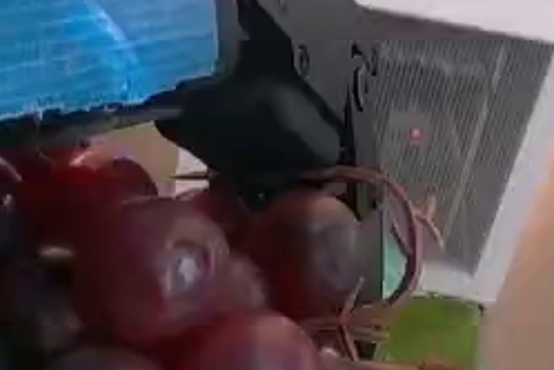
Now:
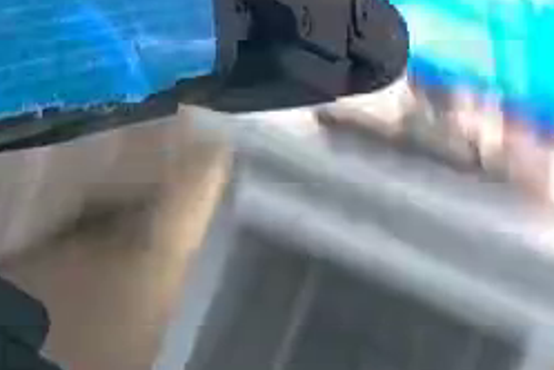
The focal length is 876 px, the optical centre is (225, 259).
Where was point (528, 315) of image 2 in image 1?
[544, 14]
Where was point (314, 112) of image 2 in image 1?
out of view
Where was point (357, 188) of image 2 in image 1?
out of view
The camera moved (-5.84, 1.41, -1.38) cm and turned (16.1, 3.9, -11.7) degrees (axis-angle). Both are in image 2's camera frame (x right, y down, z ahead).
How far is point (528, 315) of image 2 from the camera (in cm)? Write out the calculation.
Same point in image 1: (544, 14)
Lens distortion: small
Without the rotation = (544, 14) rotated by (-16.1, -3.9, 11.7) degrees = (487, 327)
Disparity in x = 487 - 528 = -41 px
Pixels from centre = 487 - 225 = 262 px
Depth = (focal length * move right - pixels from centre * move ahead) / disparity = (876 * (-5.84) - 262 * (-1.38)) / (-41) = (-5115.84 - (-361.56)) / (-41) = -4754.28 / (-41) = 116.0 cm
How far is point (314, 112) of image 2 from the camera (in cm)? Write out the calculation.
Same point in image 1: out of view, so can't triangulate
Depth ≈ 126.7 cm
